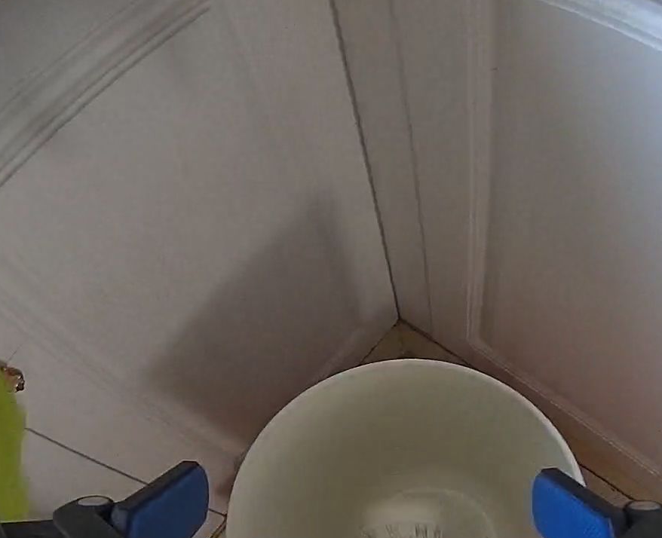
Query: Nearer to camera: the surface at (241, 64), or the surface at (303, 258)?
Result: The surface at (241, 64)
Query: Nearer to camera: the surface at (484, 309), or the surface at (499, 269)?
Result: The surface at (499, 269)
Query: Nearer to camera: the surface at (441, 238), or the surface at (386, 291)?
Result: The surface at (441, 238)
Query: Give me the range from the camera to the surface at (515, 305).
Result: 54.9 cm
